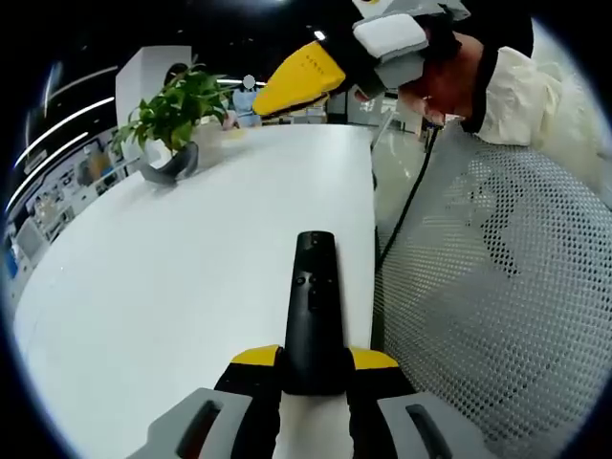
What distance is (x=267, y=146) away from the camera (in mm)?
604

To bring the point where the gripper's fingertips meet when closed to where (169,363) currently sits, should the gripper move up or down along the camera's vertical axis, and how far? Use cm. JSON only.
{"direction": "down", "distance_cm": 3.9}

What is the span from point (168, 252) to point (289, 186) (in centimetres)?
21.6

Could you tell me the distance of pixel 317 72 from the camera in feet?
0.22

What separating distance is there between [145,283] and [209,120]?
0.47 metres

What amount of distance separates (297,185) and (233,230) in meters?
0.15

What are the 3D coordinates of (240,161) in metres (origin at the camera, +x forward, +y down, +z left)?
(0.485, -0.227, 0.203)

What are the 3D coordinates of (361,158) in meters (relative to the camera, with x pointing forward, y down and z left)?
(0.481, -0.226, -0.119)

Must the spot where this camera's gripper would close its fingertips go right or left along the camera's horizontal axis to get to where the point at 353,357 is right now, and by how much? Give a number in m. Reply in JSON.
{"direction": "right", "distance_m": 0.021}

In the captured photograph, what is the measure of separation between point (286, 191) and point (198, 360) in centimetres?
26.7

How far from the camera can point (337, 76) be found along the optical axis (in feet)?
0.23

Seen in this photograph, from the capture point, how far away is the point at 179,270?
0.591 ft

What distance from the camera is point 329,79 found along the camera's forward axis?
0.07 metres

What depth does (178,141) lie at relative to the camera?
39.5 centimetres

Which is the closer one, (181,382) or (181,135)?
(181,382)

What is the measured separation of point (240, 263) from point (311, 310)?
101 mm

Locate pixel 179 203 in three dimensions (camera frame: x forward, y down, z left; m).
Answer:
(0.305, -0.078, 0.251)

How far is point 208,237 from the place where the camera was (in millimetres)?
224

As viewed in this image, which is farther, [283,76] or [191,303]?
[191,303]

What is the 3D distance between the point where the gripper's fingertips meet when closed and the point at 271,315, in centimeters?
3.9

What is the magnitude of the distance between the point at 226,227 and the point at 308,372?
205mm

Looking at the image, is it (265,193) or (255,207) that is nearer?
(255,207)

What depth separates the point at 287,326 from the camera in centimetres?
12.3

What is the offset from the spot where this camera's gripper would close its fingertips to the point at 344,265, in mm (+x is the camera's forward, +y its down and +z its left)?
(63, -32, -29)

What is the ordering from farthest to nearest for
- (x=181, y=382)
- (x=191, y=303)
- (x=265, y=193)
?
(x=265, y=193)
(x=191, y=303)
(x=181, y=382)

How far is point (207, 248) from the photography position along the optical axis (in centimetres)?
20.8

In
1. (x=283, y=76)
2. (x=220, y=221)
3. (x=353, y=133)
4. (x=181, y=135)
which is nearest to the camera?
(x=283, y=76)
